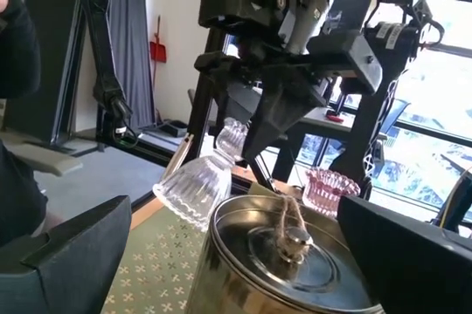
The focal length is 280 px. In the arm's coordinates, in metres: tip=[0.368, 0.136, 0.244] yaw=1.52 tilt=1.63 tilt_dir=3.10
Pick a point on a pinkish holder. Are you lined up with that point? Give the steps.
Pinkish holder: at (329, 186)
Spot straight below the gripper: (229, 245)
Gap right in the picture ≈ 0.083 m
Gap up in the picture ≈ 0.099 m
Picture right, in the arm's axes = (cos(yaw), sin(yaw)) = (cos(1.52), sin(1.52)) = (0.051, 0.999)
Picture up, in the arm's axes = (-sin(yaw), cos(yaw)) = (-0.999, 0.051)
Move = gap right × picture right + gap up × picture up = 0.083 × (0.051, 0.999) + 0.099 × (-0.999, 0.051) = (-0.095, 0.088) m
New position = tip + move = (0.368, 0.136) + (-0.095, 0.088) = (0.273, 0.224) m
Distance to move = √((-0.095)² + 0.088²) = 0.129 m
Lined up (within 0.02 m)? 0.129 ≥ 0.02, so no
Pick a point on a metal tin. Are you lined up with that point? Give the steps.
Metal tin: at (249, 283)
Spot straight below the gripper: (229, 245)
Gap right in the picture ≈ 0.008 m
Gap up in the picture ≈ -0.016 m
Picture right, in the arm's axes = (cos(yaw), sin(yaw)) = (cos(1.52), sin(1.52)) = (0.051, 0.999)
Picture up, in the arm's axes = (-sin(yaw), cos(yaw)) = (-0.999, 0.051)
Move = gap right × picture right + gap up × picture up = 0.008 × (0.051, 0.999) + (-0.016) × (-0.999, 0.051) = (0.016, 0.007) m
New position = tip + move = (0.368, 0.136) + (0.016, 0.007) = (0.384, 0.143) m
Distance to move = √(0.016² + 0.007²) = 0.017 m
Lined up (within 0.02 m)? 0.017 < 0.02, so yes
